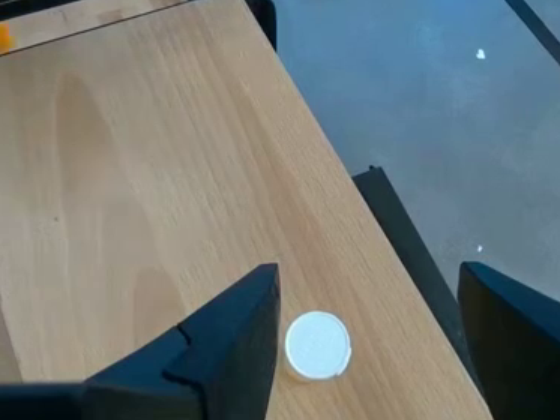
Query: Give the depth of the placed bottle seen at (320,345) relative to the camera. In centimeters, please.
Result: 19.3
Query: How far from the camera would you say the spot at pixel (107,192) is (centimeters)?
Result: 28.3
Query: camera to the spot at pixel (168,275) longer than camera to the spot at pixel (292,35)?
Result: no
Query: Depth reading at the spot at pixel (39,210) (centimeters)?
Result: 27.8
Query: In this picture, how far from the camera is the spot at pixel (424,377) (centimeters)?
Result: 24.9
